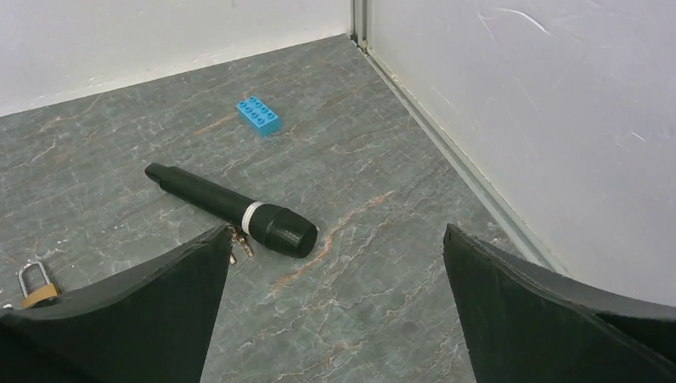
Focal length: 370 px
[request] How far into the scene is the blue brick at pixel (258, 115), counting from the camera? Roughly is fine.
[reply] about 0.50 m
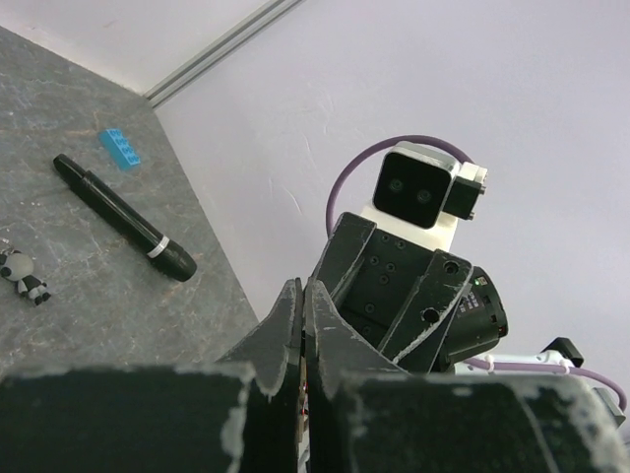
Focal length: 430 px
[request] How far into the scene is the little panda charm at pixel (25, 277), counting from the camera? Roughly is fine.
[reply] about 0.40 m
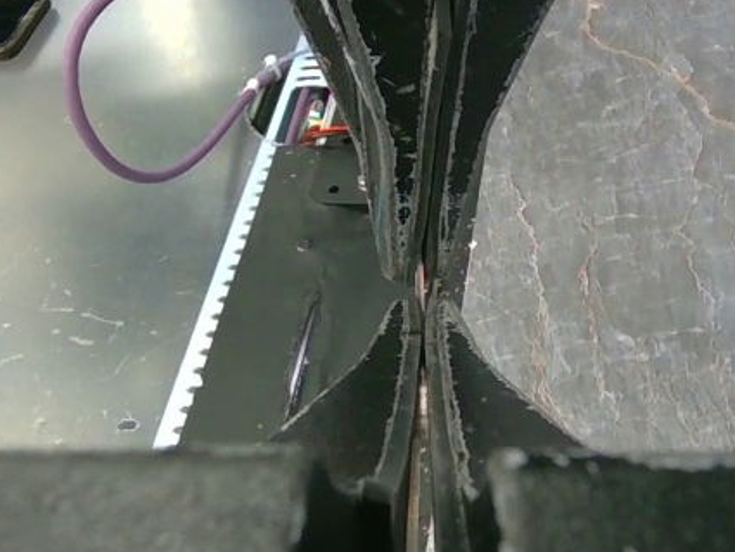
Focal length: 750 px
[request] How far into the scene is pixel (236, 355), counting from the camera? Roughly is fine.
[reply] about 0.41 m
